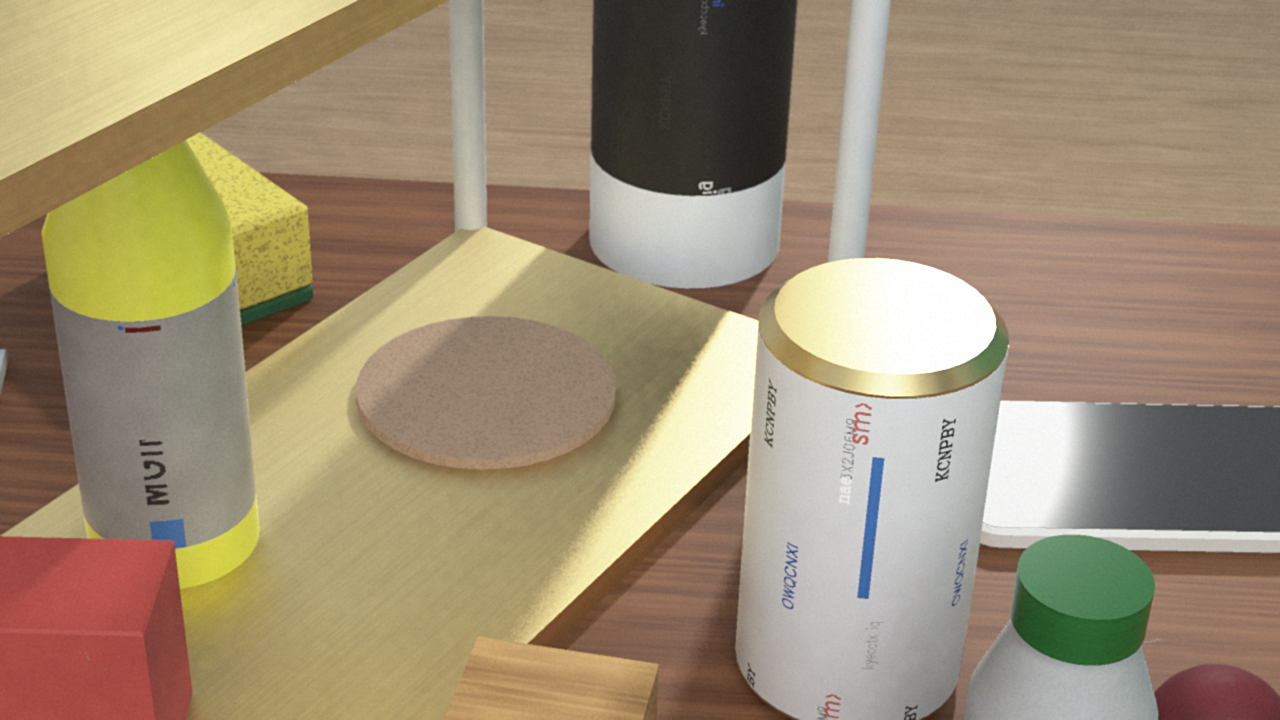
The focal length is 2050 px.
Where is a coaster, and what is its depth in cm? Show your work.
Pixel: (486, 392)
Edges: (356, 392), (615, 392)
Apparent span = 615 - 356 = 259 px
Real span ≈ 8.8 cm
Distance from the camera = focal length * real span / apparent span = 2050 * 8.8 / 259 = 69.7 cm
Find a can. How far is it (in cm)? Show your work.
Pixel: (866, 488)
Edges: (747, 483), (985, 499)
Apparent span = sqrt((985 - 747)^2 + (499 - 483)^2) = 239 px
Real span ≈ 6.4 cm
Distance from the camera = focal length * real span / apparent span = 2050 * 6.4 / 239 = 54.9 cm
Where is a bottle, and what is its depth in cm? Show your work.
Pixel: (156, 363)
Edges: (63, 381), (243, 355)
Apparent span = sqrt((243 - 63)^2 + (381 - 355)^2) = 182 px
Real span ≈ 5.1 cm
Distance from the camera = focal length * real span / apparent span = 2050 * 5.1 / 182 = 57.4 cm
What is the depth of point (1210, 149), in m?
2.547
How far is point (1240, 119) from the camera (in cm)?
262.2
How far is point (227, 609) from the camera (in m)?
0.602
